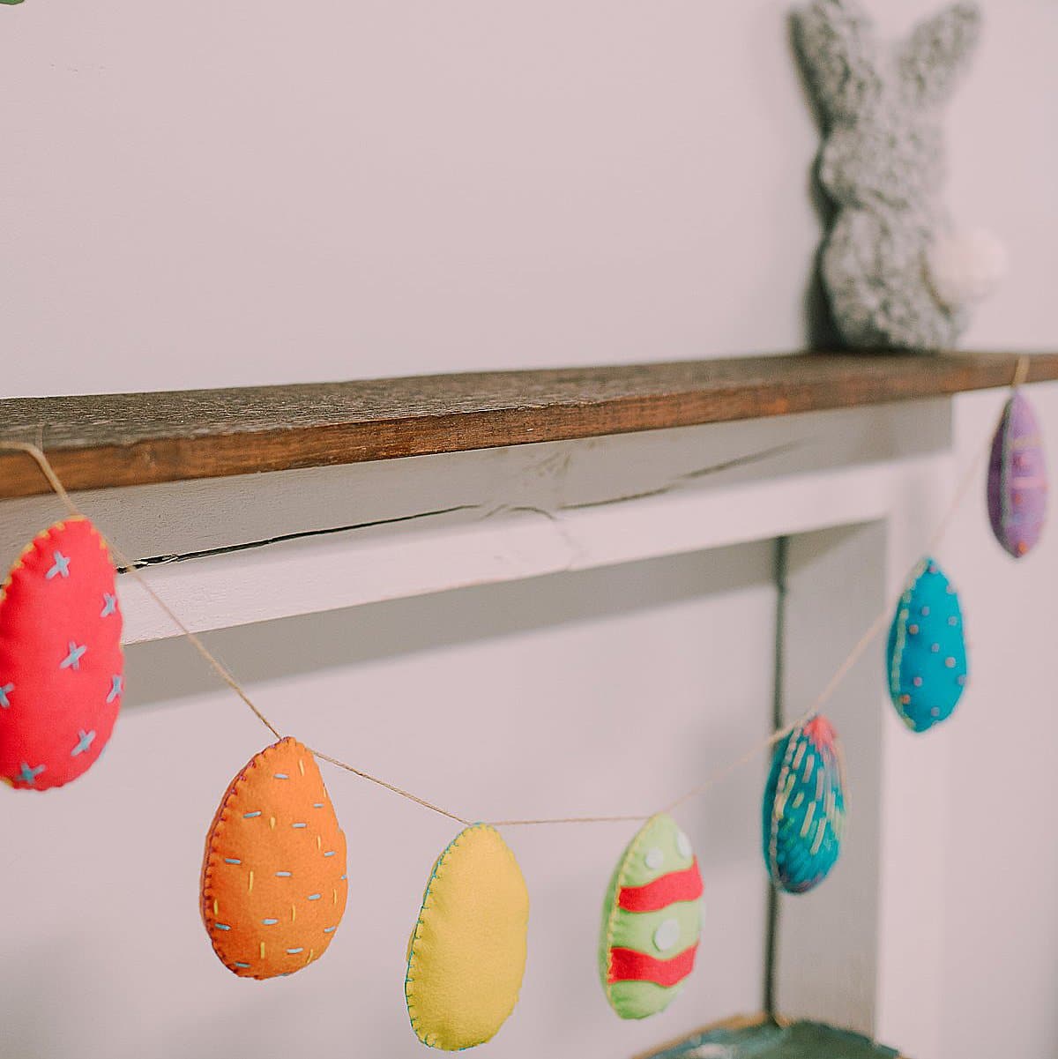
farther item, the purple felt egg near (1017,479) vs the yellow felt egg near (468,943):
the purple felt egg
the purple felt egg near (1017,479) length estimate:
9.5 centimeters
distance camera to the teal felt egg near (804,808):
99.3 centimeters
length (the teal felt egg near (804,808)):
9.4 centimeters
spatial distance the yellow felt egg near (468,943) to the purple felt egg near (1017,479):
43.1 centimeters
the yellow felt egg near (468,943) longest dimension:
10.3 centimeters
